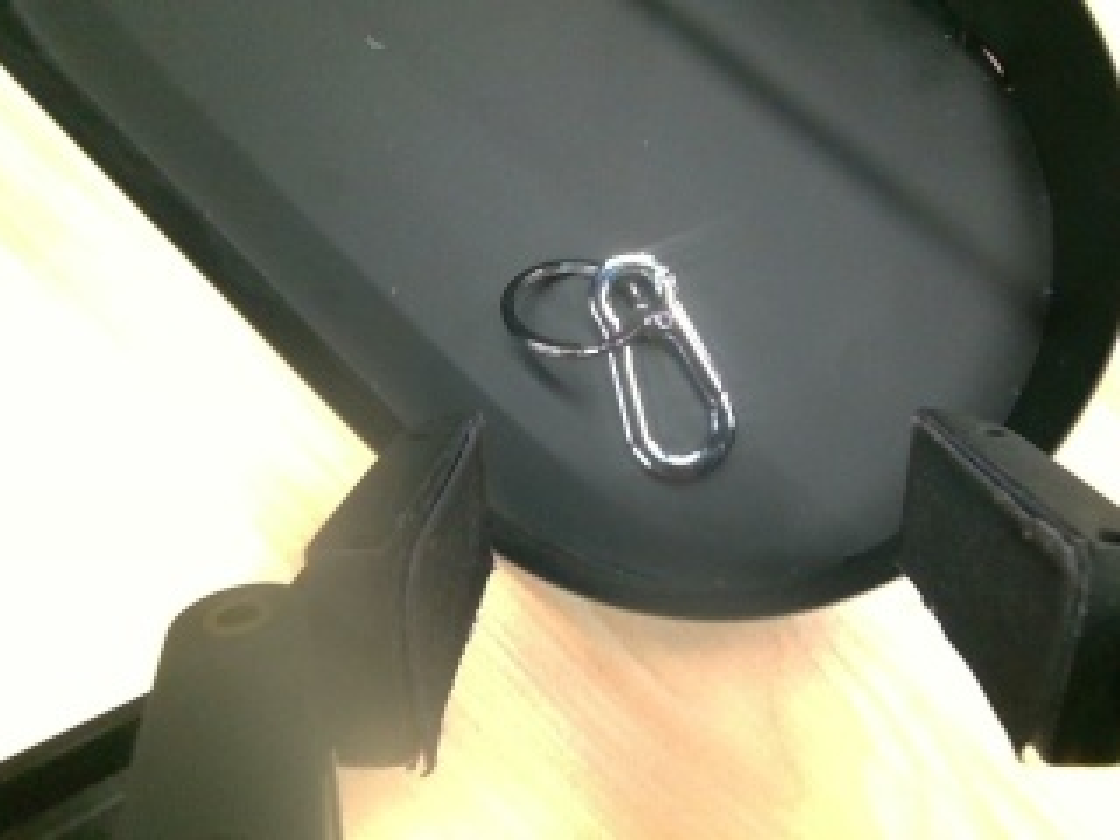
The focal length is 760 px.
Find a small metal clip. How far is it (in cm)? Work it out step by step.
Pixel: (631, 274)
Edges: (551, 262), (729, 440)
Size in pixels = √((729 - 551)² + (440 - 262)²) = 252 px
Real size ≈ 5.6 cm
Distance = focal length × real size / size in pixels = 760 × 5.6 / 252 = 16.9 cm
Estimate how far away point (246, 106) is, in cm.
17.5
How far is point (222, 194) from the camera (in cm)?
17.5
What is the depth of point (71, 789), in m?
0.06
